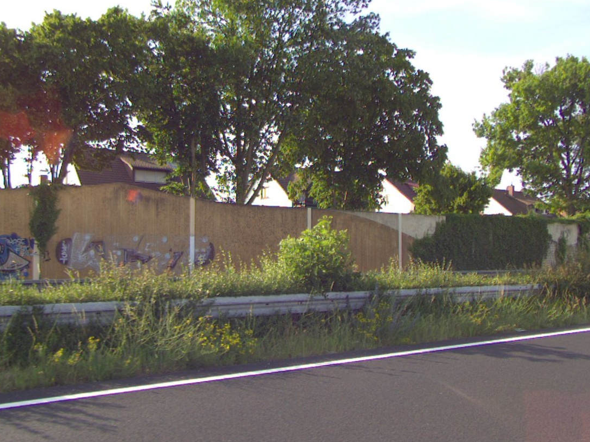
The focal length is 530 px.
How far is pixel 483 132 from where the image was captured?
50.5m

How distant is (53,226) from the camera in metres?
17.5

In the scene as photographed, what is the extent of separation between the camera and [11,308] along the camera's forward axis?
5.78 meters

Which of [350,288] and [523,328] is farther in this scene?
[523,328]

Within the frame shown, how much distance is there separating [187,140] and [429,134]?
14479 millimetres

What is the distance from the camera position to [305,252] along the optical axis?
359 inches

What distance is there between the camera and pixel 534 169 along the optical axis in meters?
52.1

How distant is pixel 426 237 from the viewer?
97.2ft

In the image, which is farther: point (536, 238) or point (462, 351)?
point (536, 238)

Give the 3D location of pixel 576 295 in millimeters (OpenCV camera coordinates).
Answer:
(6369, 1664, 13254)

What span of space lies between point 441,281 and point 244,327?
15.9 ft

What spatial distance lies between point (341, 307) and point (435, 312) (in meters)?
2.16

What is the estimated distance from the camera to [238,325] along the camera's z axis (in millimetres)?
7583

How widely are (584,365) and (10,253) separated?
16.1m

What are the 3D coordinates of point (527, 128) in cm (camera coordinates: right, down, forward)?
(2188, -841, 5516)

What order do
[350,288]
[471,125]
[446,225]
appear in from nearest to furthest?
1. [350,288]
2. [446,225]
3. [471,125]

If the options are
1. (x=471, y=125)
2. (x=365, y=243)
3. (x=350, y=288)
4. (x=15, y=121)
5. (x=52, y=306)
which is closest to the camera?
(x=52, y=306)

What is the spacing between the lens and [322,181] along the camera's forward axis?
32.2 m

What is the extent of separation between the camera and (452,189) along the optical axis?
3217cm

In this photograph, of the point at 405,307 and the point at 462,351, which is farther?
the point at 405,307

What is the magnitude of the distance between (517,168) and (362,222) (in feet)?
112

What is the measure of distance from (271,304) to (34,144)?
1678 centimetres

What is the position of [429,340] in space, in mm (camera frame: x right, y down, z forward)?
(1942, 1701, 8144)
